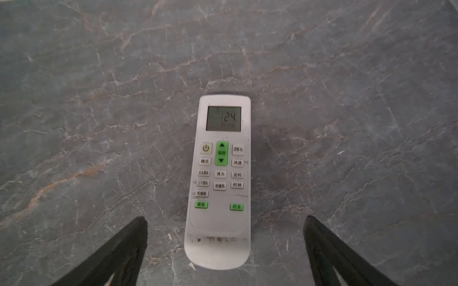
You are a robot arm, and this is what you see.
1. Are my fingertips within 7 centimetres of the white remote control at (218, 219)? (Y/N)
Y
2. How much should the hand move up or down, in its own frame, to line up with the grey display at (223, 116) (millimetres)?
up 30 millimetres
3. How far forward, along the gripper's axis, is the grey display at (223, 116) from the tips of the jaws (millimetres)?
97 millimetres
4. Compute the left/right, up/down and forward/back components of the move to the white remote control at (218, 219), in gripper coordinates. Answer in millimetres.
left 4 millimetres, down 35 millimetres, forward 32 millimetres
